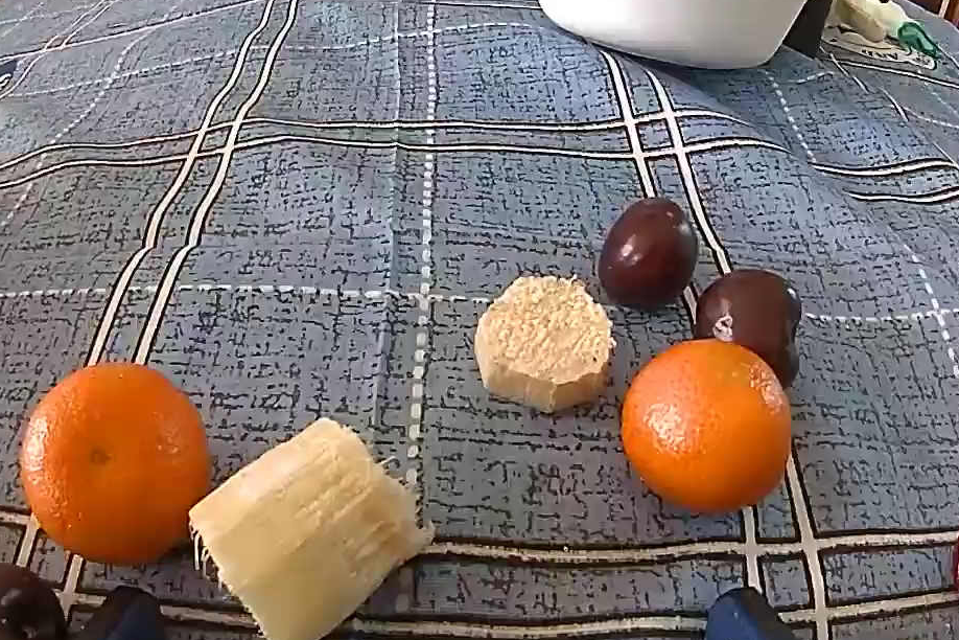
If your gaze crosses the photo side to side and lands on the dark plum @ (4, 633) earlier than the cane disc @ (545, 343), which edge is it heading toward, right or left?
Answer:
right
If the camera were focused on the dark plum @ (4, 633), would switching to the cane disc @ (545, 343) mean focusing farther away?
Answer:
yes
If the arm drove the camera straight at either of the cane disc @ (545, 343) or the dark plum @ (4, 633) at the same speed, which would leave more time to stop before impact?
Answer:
the cane disc
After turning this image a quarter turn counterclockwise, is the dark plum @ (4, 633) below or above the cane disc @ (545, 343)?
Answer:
below
